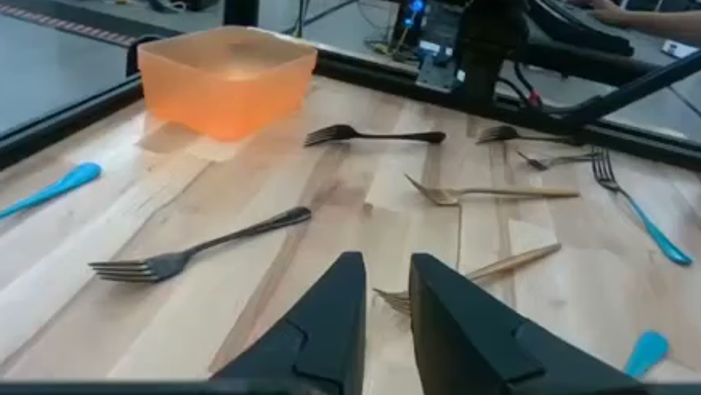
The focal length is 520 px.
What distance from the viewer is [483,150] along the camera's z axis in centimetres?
62.2

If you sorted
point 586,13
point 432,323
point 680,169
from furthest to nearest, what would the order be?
point 586,13 > point 680,169 > point 432,323

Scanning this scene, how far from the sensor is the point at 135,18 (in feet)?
12.121

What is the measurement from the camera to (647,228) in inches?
20.68

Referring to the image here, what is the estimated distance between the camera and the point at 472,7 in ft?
2.154

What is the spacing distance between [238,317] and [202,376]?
48 mm

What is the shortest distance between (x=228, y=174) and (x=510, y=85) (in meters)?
0.495

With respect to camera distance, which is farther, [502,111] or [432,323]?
[502,111]

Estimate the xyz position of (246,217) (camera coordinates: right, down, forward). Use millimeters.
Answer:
(-82, 15, 406)

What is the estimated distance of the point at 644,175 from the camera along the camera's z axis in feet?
2.129

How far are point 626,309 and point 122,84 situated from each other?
0.522m

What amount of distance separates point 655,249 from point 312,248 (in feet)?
1.078

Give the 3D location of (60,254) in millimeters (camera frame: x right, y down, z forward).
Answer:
(-186, 36, 328)

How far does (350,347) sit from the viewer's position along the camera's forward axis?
67mm

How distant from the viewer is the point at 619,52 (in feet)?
3.309

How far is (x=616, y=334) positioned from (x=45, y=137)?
0.478 m

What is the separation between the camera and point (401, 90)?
739 mm

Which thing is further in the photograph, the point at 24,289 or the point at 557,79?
the point at 557,79

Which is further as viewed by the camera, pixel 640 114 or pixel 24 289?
pixel 640 114

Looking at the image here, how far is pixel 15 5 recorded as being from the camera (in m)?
3.410

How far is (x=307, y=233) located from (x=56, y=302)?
17.5 cm

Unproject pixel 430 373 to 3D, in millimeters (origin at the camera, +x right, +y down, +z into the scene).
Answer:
(14, 30, 90)

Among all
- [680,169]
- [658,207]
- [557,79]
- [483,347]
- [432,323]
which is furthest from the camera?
[557,79]
